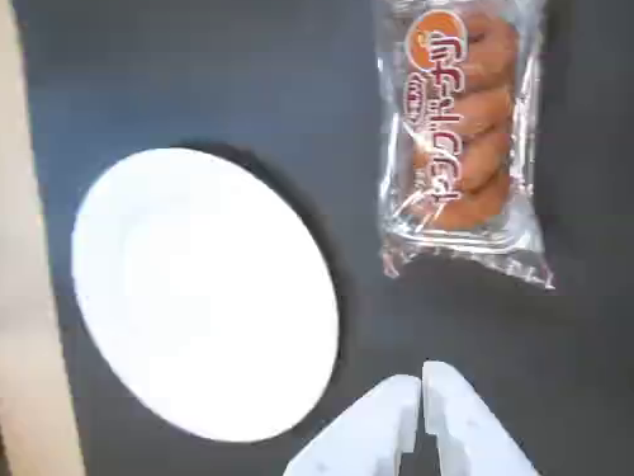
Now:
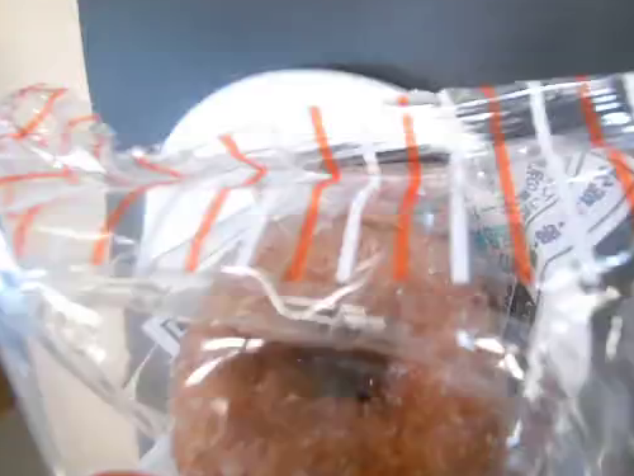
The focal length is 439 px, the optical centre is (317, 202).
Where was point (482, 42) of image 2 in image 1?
[259, 131]
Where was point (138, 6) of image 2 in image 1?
[55, 113]
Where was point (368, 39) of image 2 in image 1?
[198, 131]
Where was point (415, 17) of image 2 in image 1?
[221, 117]
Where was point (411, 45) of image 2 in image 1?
[222, 134]
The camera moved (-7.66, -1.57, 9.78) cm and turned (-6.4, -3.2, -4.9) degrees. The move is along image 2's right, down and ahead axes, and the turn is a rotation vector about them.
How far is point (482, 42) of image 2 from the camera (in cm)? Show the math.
Match in image 1: (259, 131)
Lens distortion: small
Corrected for the turn = (259, 131) rotated by (6.4, 3.2, 4.9) degrees = (291, 76)
Parallax in x = 291 − 482 = -191 px
Pixels from centre = 291 − 317 = -26 px
Depth = (focal length × move right − pixels from centre × move ahead) ÷ parallax = (439 × (-7.66) − (-26) × 9.78) ÷ (-191) = (-3362.74 − (-254.28)) ÷ (-191) = -3108.46 ÷ (-191) = 16.3 cm
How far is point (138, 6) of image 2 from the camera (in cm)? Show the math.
Match in image 1: (55, 113)
Lens distortion: small
Corrected for the turn = (55, 113) rotated by (6.4, 3.2, 4.9) degrees = (90, 43)
Parallax in x = 90 − 138 = -48 px
Pixels from centre = 90 − 317 = -227 px
Depth = (focal length × move right − pixels from centre × move ahead) ÷ parallax = (439 × (-7.66) − (-227) × 9.78) ÷ (-48) = (-3362.74 − (-2220.06)) ÷ (-48) = -1142.68 ÷ (-48) = 23.8 cm
